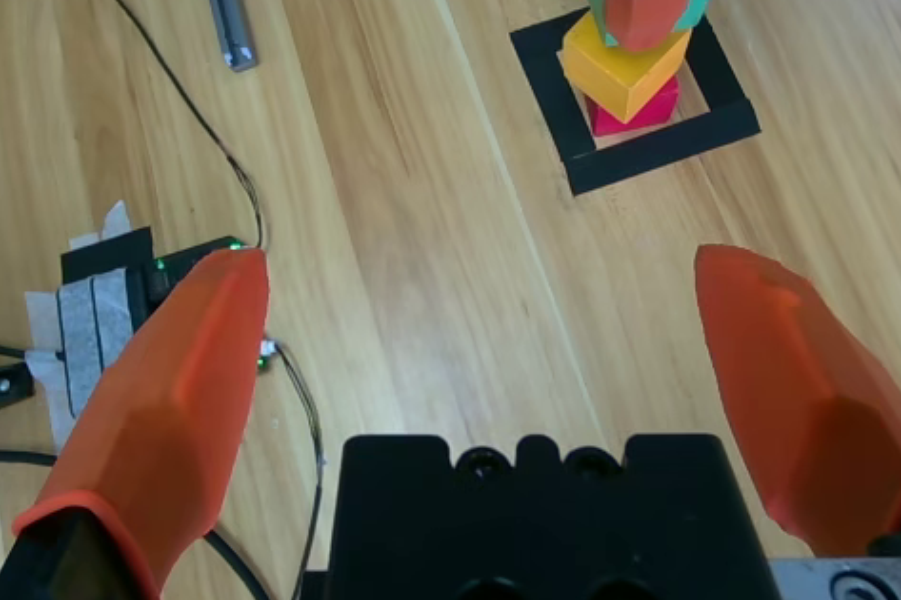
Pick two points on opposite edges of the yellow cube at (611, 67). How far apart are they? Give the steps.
Real size ≈ 5.0 cm
Opposite edges: (562, 59), (669, 78)
Size in pixels = √((669 - 562)² + (78 - 59)²) = 109 px
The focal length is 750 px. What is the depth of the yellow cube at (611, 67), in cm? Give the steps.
Depth = focal length · real size / size in pixels = 750 · 5.0 / 109 = 34.4 cm
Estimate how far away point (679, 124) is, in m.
0.391
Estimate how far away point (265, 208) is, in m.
0.414
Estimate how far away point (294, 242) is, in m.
0.406
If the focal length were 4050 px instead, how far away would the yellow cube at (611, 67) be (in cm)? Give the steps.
Depth = focal length · real size / size in pixels = 4050 · 5.0 / 109 = 185.8 cm
